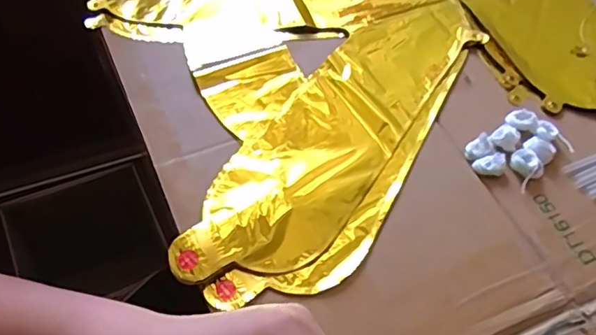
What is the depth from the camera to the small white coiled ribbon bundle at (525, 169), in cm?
45.5
